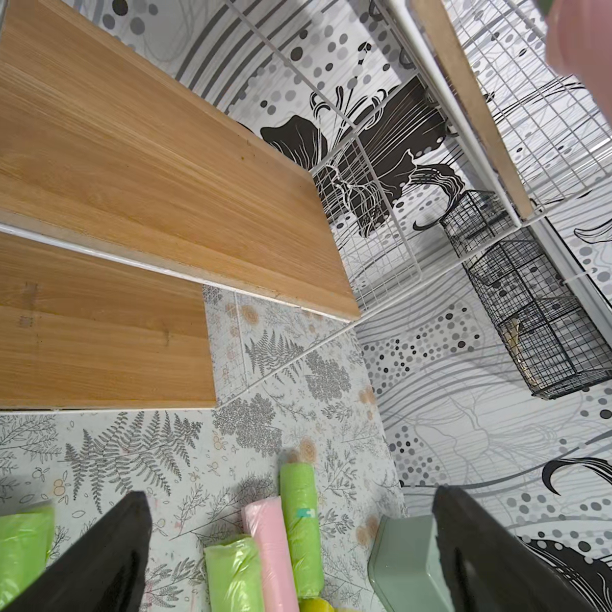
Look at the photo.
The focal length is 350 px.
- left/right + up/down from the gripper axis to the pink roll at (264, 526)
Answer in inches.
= 1 to the left, 12 down
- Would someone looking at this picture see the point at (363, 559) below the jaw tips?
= yes
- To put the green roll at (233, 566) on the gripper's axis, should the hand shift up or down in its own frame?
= down
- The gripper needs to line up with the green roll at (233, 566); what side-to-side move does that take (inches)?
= 2 to the left
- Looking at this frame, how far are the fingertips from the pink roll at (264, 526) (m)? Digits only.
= 0.37
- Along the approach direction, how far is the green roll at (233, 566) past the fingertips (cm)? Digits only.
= 14
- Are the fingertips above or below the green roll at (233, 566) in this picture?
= above
